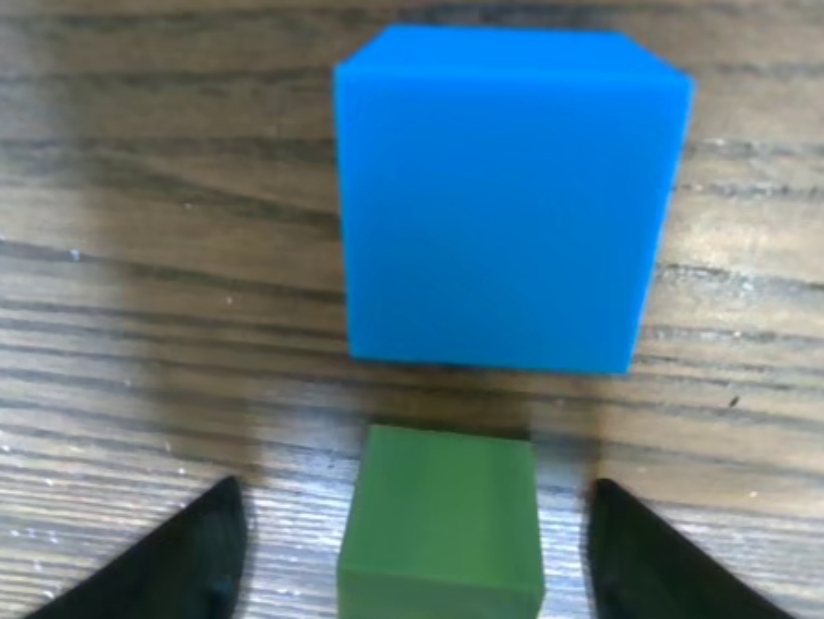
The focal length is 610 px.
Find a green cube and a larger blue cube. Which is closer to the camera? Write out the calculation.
Green cube: at (444, 527), depth ≈ 8.1 cm
Larger blue cube: at (503, 194), depth ≈ 4.8 cm
Depths: 4.8 < 8.1
Answer: larger blue cube
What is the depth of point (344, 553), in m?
0.08
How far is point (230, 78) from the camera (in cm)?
7.1
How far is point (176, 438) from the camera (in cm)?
10.2
